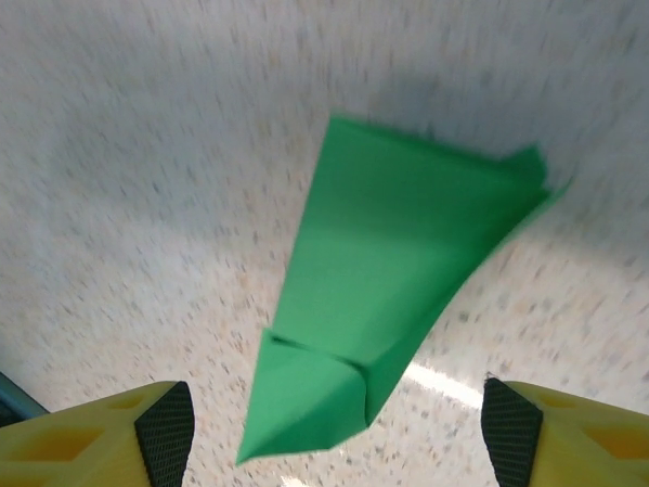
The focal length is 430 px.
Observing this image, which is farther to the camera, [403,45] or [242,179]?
[242,179]

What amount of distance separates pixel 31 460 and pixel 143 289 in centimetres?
20.2

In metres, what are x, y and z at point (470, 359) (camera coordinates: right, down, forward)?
(0.058, 0.046, 0.168)

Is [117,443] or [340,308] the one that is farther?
[340,308]

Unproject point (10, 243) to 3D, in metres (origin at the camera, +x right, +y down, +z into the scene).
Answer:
(-0.235, 0.000, 0.318)

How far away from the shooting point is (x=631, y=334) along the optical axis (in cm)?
14.1

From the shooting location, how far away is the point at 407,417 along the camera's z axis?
0.18 meters

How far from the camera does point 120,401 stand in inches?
3.14

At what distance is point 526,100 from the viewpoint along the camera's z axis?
0.490ft

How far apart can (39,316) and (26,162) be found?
110 mm

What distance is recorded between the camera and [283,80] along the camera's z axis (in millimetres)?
195

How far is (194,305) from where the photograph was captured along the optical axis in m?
0.23

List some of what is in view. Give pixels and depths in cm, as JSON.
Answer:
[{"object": "paper plane", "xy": [397, 273], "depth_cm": 16.3}]

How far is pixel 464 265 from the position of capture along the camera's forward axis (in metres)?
0.15

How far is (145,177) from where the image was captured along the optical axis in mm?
243

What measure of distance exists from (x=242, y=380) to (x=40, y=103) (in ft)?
0.75

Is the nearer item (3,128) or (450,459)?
(450,459)

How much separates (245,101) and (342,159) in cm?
8.2
